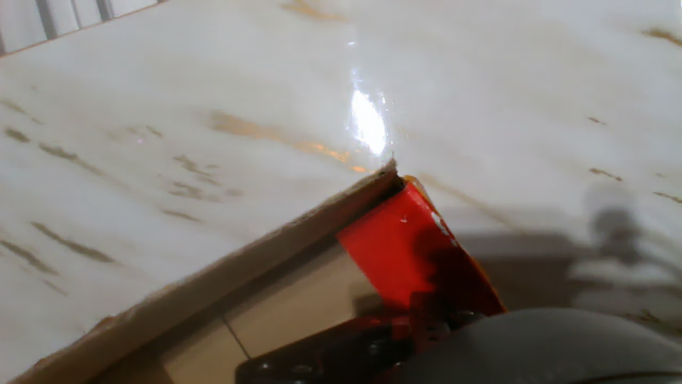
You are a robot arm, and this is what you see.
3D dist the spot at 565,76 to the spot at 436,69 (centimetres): 8.5
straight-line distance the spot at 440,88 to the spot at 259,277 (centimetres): 18.3
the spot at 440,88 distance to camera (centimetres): 33.1
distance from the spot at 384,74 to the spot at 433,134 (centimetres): 5.4
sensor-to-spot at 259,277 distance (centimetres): 34.3
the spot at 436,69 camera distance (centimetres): 33.0
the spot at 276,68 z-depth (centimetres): 34.0
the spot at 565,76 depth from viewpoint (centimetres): 32.3
